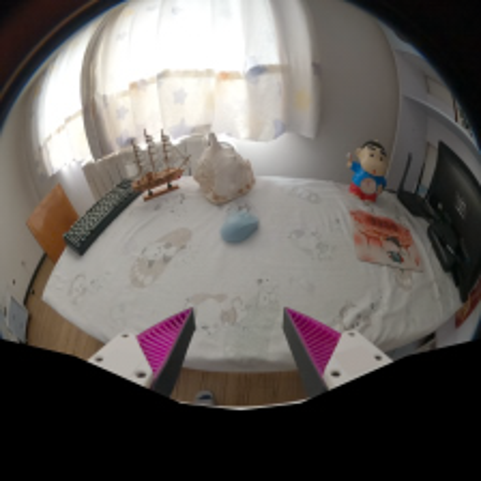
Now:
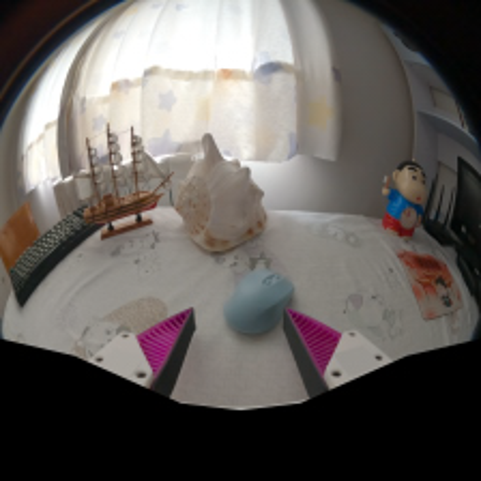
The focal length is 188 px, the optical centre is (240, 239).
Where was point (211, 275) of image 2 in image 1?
[215, 216]
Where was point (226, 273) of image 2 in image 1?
[224, 214]
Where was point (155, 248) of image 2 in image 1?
[183, 203]
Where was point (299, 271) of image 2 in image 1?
[266, 214]
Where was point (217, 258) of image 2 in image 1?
[220, 207]
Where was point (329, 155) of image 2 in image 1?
[309, 134]
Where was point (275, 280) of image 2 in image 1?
[247, 215]
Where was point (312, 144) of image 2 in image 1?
[296, 125]
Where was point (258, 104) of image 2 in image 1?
[250, 99]
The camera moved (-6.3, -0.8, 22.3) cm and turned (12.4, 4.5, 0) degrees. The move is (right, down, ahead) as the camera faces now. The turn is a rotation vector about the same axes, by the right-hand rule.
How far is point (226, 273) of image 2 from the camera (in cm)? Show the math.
Match in image 1: (224, 214)
Lens distortion: small
With the camera's turn undone = (224, 214) rotated by (-12.4, -4.5, 0) degrees = (209, 255)
Shift in y = 255 − 273 = -18 px
Pixels from centre = 255 − 239 = 16 px
Depth = (focal length × move down − pixels from centre × move ahead) ÷ shift = (188 × (-0.8) − 16 × 22.3) ÷ (-18) = (-150.4 − 356.8) ÷ (-18) = -507.2 ÷ (-18) = 28.2 cm
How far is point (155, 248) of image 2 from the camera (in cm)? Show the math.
Match in image 1: (183, 203)
Lens distortion: too large to triangulate
Estimated depth ≈ 31.6 cm
